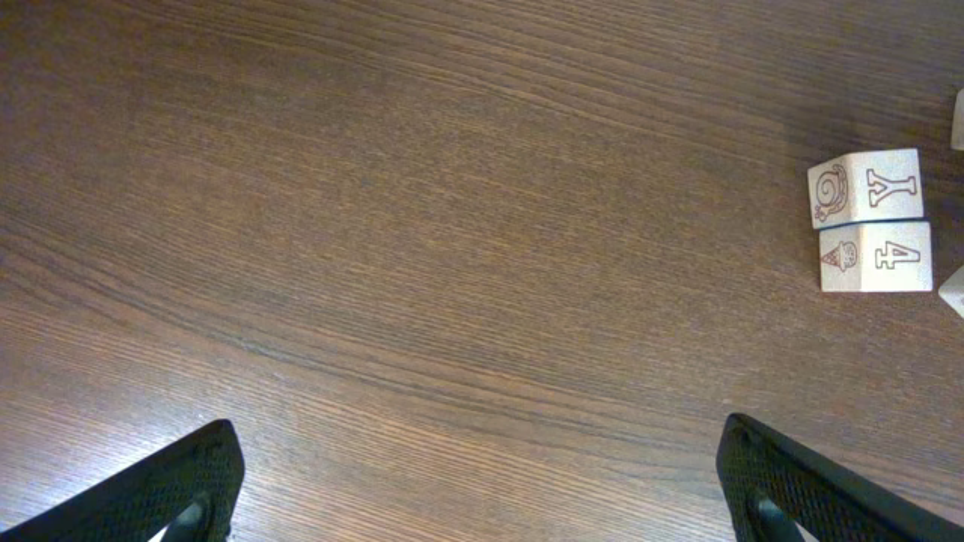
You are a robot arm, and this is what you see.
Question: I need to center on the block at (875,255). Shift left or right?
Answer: right

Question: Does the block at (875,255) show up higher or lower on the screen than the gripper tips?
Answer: Higher

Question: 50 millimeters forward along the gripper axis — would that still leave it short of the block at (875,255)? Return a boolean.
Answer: True

